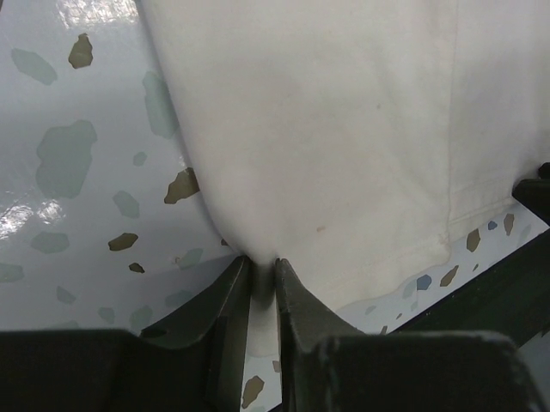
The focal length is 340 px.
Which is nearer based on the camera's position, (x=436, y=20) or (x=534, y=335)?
(x=436, y=20)

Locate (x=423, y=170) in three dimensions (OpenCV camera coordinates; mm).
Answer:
(77, -21, 179)

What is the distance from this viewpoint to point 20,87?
3.83 inches

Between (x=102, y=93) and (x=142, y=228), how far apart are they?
49 mm

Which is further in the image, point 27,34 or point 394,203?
point 394,203

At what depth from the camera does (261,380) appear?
0.589 ft

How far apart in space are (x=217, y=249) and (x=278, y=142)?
5.2 cm

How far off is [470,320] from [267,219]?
209 millimetres

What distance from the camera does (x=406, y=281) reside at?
8.34 inches

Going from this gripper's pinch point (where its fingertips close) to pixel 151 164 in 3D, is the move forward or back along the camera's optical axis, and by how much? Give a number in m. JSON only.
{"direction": "back", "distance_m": 0.028}

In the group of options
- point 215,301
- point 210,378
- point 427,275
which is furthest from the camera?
point 427,275

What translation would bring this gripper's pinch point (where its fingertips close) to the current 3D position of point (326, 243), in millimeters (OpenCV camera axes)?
(31, -7, 17)

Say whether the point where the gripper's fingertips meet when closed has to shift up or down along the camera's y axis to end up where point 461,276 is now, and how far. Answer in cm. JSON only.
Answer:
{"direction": "down", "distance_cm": 2.5}

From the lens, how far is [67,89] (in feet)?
0.336

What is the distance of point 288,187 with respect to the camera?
14.6 centimetres

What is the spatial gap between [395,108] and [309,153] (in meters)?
0.051

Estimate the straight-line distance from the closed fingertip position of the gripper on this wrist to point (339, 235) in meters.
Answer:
0.044

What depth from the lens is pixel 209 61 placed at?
0.117 meters

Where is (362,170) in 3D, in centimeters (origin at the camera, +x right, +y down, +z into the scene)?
(3.9, -1.9, 16.2)

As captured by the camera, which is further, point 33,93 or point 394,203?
point 394,203

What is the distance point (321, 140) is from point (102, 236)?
0.095m

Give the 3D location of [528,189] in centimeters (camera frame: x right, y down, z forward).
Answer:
(15.7, -1.2, 20.9)

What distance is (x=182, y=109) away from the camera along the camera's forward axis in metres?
0.118

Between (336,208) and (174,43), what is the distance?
97 millimetres

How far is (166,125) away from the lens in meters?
0.119

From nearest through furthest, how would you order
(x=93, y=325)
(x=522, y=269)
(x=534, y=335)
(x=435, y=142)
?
(x=93, y=325)
(x=435, y=142)
(x=522, y=269)
(x=534, y=335)

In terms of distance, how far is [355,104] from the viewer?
0.149 meters
